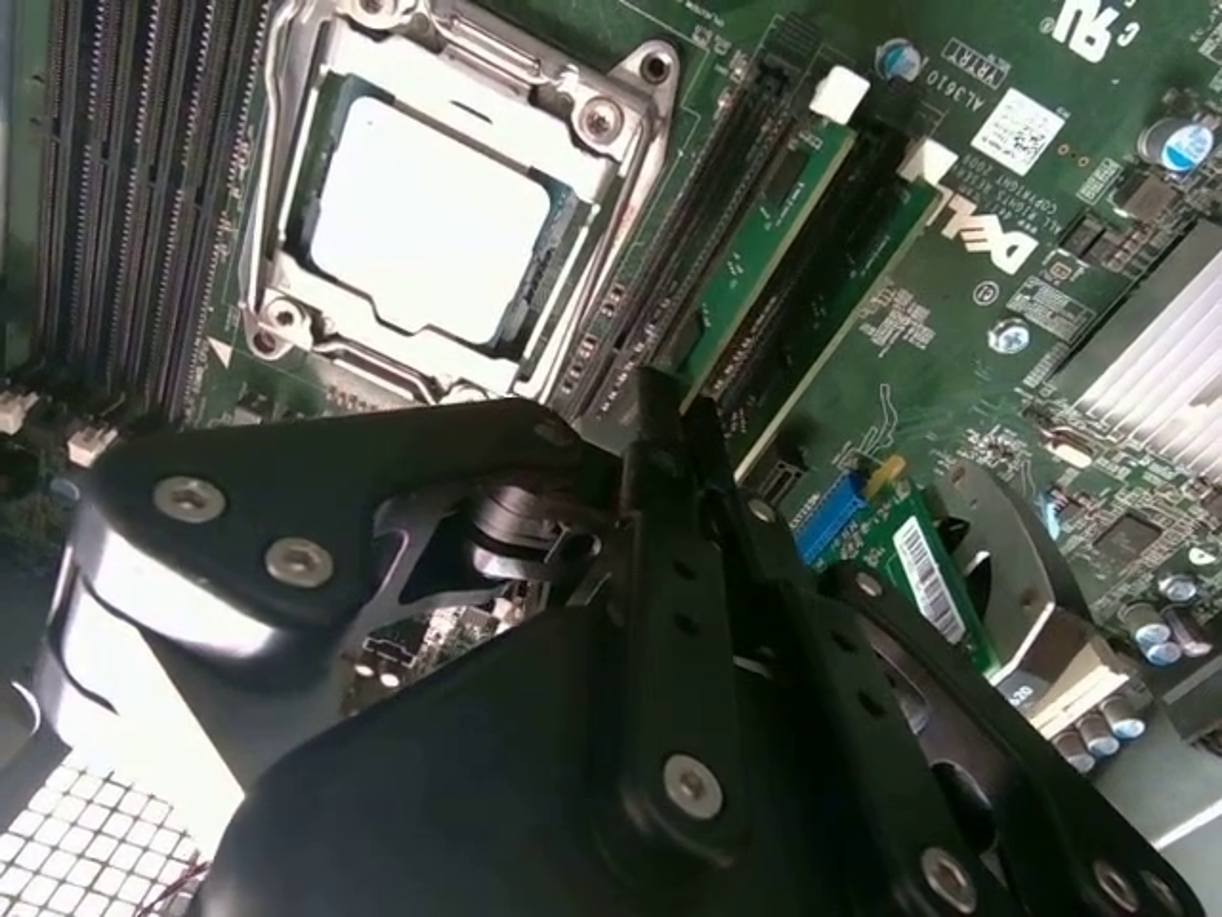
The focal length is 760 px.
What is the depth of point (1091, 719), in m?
0.216
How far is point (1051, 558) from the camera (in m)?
0.126
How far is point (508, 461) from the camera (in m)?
0.108
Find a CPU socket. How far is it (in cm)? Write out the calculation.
Pixel: (461, 176)
Endpoints: (260, 172), (631, 233)
Span in pixels = sqrt((631 - 260)**2 + (233 - 172)**2) = 376 px
Real span ~ 7.8 cm
Depth = focal length * real span / span in pixels = 760 * 7.8 / 376 = 15.8 cm
